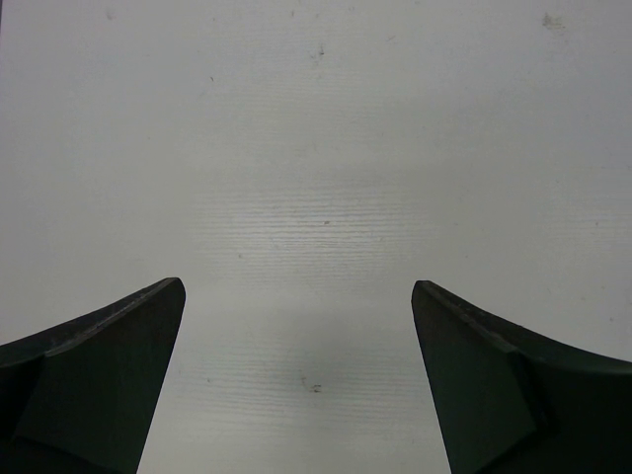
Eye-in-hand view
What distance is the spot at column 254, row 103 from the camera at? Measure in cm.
32.1 cm from the camera.

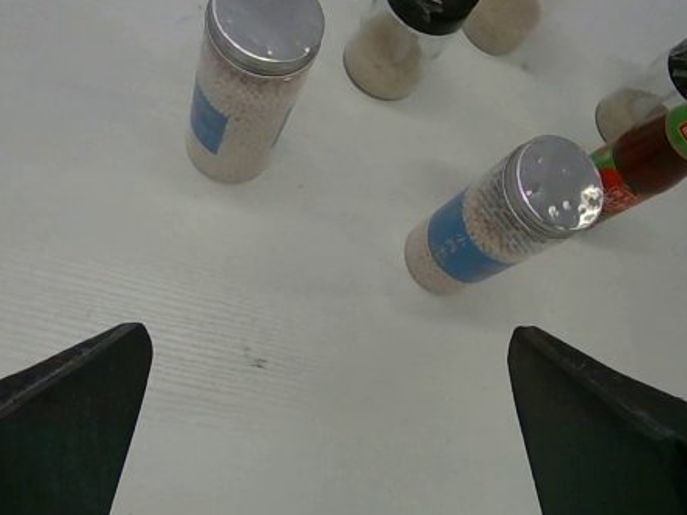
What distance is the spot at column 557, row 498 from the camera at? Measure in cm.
11.5 cm from the camera.

